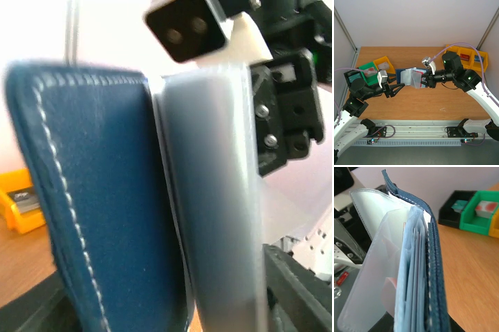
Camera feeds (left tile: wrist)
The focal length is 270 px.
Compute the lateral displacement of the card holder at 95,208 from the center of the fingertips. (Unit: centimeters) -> 1.8cm left
